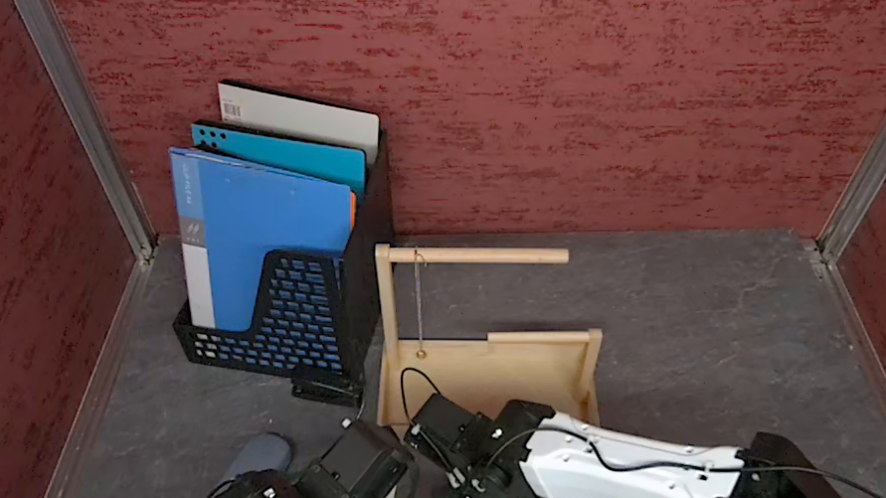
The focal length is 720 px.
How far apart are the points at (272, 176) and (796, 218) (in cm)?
88.4
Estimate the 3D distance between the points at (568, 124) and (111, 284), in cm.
78.9
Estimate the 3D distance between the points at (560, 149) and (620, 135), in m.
0.093
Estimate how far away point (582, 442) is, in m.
0.595
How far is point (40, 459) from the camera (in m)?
0.978
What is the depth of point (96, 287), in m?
1.128
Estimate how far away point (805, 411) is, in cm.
103.3
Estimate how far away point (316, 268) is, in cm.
85.9
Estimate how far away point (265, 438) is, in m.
0.983
